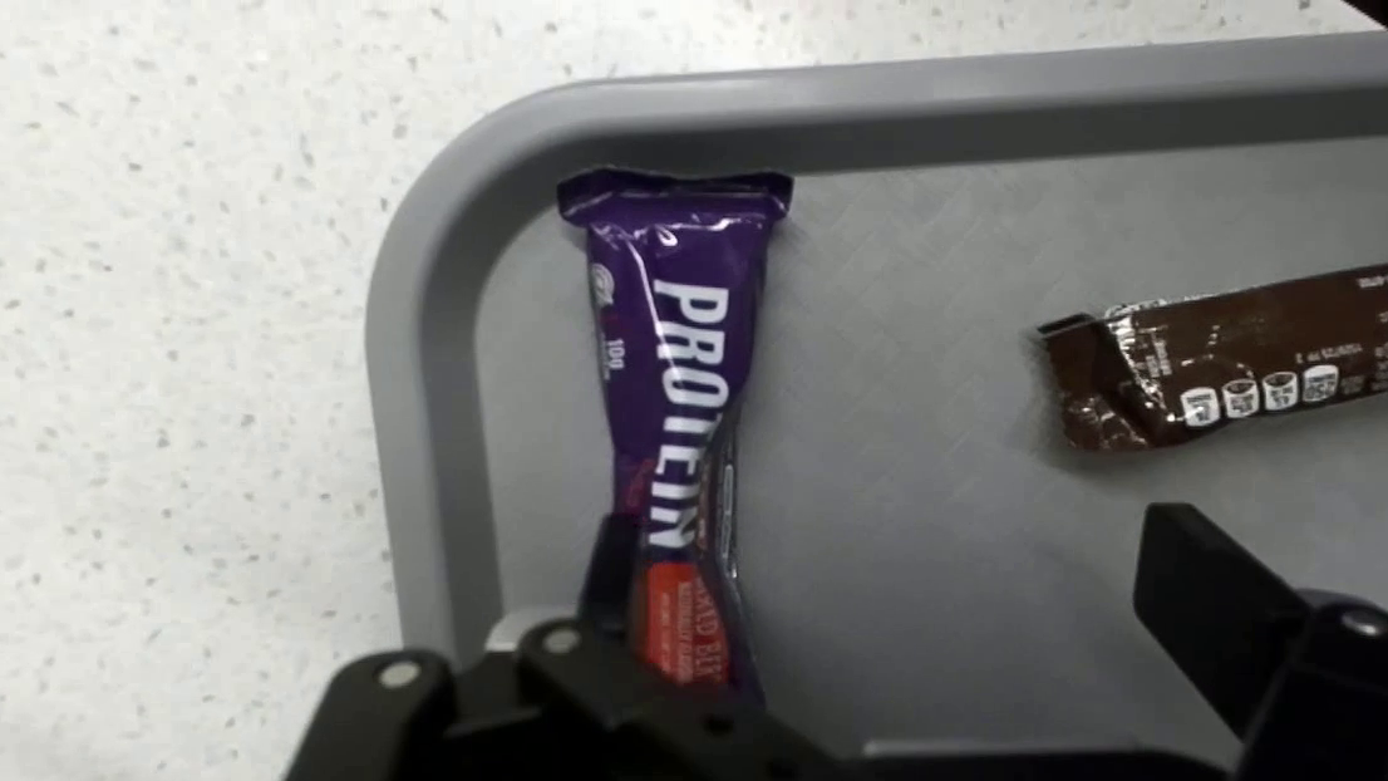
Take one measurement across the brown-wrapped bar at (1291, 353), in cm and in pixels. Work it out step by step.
Actual size ≈ 2.7 cm
Edges: (1278, 283), (1303, 409)
Size in the image = √((1303 - 1278)² + (409 - 283)²) = 128 px
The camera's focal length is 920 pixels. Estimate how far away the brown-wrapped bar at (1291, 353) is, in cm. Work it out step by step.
Depth = focal length × actual size / size in the image = 920 × 2.7 / 128 = 19.4 cm
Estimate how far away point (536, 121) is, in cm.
19.3
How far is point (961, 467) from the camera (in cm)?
22.4
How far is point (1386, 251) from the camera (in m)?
0.22
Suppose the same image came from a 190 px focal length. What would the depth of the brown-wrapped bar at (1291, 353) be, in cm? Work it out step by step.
Depth = focal length × actual size / size in the image = 190 × 2.7 / 128 = 4.0 cm
